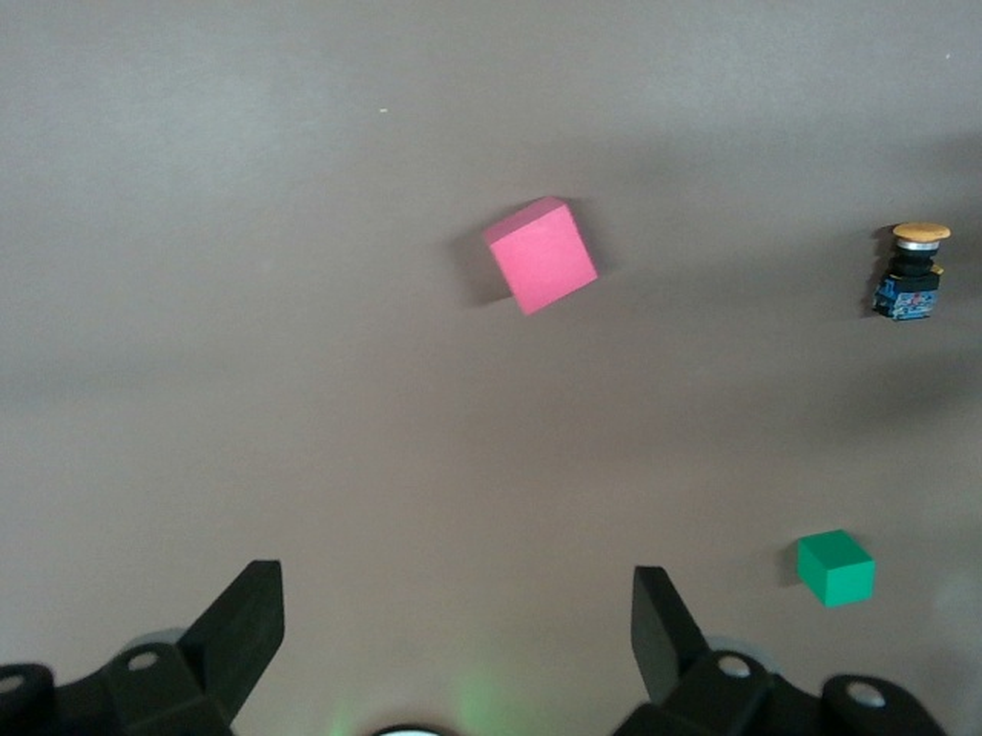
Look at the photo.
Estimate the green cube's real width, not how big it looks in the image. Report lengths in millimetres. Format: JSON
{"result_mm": 71}

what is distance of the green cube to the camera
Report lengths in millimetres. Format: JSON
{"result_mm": 579}

